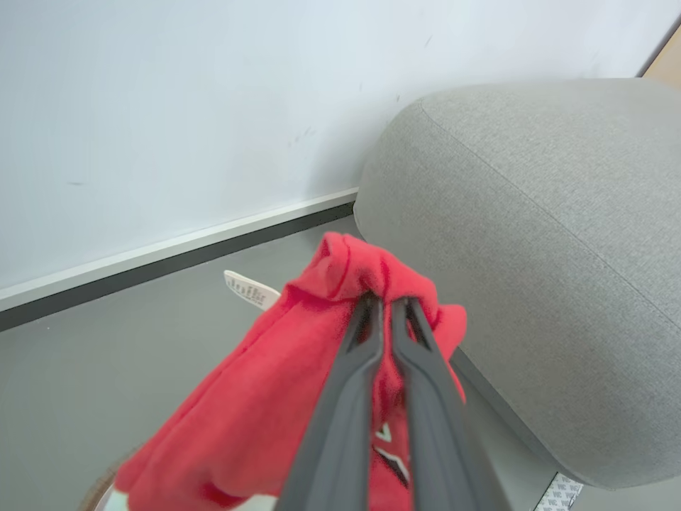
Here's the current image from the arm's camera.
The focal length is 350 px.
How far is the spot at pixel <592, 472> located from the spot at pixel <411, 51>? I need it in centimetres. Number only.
64.4
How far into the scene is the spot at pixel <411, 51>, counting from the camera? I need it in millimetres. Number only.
555
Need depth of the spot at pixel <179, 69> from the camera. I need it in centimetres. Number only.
39.6
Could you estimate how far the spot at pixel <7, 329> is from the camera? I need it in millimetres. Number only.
483
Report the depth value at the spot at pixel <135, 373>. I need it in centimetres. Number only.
47.6
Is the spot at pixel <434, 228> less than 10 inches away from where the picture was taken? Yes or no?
no
